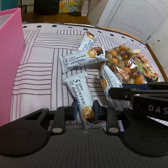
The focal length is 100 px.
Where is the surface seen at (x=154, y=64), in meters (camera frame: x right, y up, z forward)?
(0.303, 0.080, 0.333)

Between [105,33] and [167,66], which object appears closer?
[105,33]

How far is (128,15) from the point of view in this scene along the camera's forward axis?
0.91m

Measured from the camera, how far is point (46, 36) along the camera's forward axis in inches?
9.48

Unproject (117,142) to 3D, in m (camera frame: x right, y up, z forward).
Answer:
(0.021, -0.037, 0.050)

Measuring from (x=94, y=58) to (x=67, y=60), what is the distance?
0.181 feet

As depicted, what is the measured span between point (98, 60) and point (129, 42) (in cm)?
26.1

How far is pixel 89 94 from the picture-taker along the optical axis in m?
0.15

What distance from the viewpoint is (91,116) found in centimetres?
13.8

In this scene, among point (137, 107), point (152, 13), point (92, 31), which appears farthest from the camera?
point (152, 13)

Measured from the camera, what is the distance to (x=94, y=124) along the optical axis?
140mm

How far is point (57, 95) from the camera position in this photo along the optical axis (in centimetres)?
17.2

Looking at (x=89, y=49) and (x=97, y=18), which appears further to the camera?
(x=97, y=18)

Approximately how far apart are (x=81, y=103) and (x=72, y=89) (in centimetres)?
2.7

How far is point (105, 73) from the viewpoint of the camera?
16.1cm

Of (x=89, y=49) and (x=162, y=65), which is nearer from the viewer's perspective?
(x=89, y=49)

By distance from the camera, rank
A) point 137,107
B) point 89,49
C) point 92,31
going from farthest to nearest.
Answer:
1. point 92,31
2. point 89,49
3. point 137,107

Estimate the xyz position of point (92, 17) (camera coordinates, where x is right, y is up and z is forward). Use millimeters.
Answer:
(119, 946, 1136)

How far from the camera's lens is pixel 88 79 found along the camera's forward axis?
20.7 centimetres

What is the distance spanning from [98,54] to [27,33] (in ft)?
0.75

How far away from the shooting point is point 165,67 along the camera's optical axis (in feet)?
3.52

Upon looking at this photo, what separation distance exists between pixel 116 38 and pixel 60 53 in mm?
247

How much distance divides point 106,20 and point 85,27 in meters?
0.91
